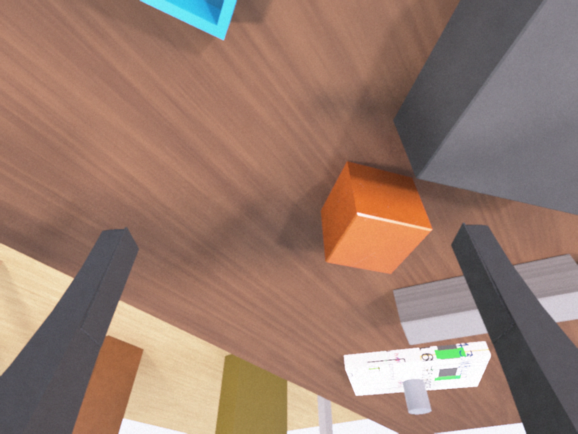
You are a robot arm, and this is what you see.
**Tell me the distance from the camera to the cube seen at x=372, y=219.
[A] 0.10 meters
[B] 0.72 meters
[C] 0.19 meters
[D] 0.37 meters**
C

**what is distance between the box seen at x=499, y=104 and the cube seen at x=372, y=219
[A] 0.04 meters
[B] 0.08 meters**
B

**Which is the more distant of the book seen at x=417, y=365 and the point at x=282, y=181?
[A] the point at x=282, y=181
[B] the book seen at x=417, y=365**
B

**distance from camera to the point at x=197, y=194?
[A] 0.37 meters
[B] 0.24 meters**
B

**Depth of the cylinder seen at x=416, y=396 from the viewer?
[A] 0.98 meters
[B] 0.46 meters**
B

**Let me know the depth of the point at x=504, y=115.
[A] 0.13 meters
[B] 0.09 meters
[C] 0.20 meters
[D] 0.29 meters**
A

